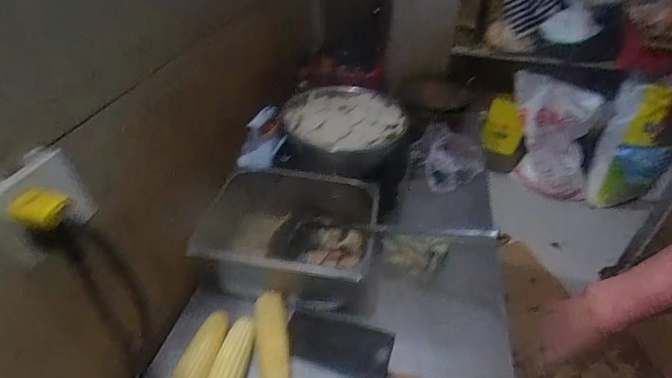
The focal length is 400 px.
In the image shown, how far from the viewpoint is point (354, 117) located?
35.81 inches

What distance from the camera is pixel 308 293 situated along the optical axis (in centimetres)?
75.7

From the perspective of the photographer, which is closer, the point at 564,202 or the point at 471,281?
the point at 471,281

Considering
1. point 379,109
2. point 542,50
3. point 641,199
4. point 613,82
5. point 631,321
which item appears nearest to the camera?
point 631,321

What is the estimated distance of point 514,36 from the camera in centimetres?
162.9

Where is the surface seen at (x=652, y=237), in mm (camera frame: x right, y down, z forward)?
(1207, 186, 1511)

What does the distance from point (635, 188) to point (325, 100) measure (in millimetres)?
1933

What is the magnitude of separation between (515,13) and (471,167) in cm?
96.9

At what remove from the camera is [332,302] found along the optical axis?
2.532ft

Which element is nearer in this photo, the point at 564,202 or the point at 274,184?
the point at 274,184

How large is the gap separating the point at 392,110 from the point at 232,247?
1.634 ft

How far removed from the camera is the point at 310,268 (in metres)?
0.670

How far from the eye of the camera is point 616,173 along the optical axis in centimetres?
193.2

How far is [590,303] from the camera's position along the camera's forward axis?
1.604ft

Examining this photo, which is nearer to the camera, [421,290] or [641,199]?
[421,290]

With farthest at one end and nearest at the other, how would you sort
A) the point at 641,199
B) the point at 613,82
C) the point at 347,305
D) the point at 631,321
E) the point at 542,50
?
the point at 641,199
the point at 613,82
the point at 542,50
the point at 347,305
the point at 631,321

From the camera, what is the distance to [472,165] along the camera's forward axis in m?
1.014

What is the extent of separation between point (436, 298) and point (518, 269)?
101.3 cm

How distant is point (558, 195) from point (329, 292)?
1846mm

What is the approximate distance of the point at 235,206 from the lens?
86.4 centimetres

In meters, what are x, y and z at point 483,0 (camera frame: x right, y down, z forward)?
(0.585, -0.751, 1.575)

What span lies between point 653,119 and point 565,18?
1.990 feet

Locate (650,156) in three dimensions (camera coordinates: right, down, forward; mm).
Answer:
(1467, -152, 1851)
